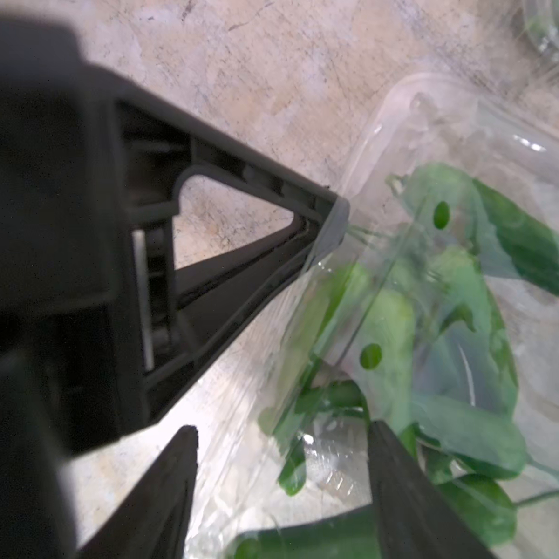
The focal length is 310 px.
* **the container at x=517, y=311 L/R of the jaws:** right
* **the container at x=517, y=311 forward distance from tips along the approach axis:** 0.072 m
